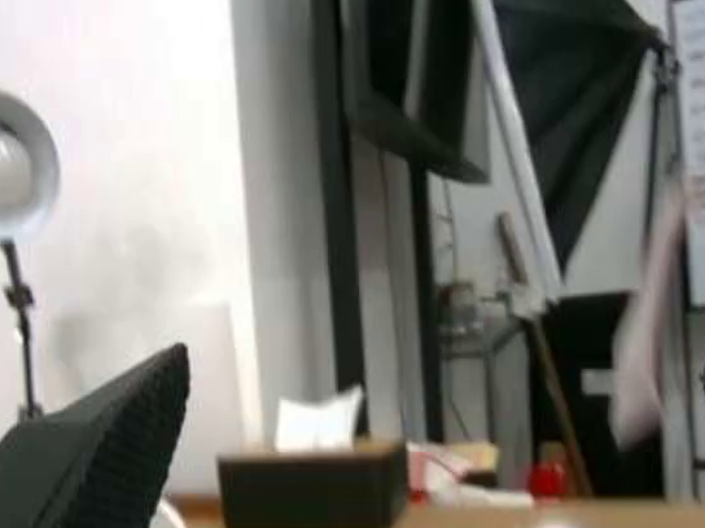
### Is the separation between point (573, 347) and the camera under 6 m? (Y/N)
Y

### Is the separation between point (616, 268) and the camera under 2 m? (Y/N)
N

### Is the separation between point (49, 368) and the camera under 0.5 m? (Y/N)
N

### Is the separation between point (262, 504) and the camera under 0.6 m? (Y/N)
N

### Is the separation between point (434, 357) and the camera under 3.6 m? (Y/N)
Y

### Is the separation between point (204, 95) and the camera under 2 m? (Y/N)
Y

